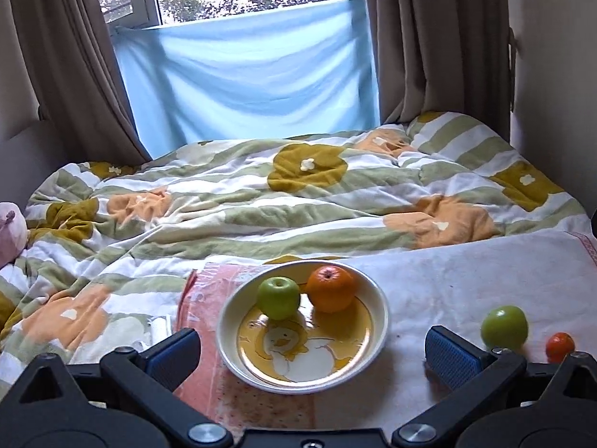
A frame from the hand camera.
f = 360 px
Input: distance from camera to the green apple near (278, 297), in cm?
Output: 40.7 cm
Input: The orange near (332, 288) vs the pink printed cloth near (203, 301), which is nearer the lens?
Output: the orange
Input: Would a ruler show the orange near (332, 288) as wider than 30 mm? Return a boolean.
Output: true
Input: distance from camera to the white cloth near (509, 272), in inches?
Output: 17.8 in
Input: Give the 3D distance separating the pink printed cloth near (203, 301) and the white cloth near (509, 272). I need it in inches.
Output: 17.2 in
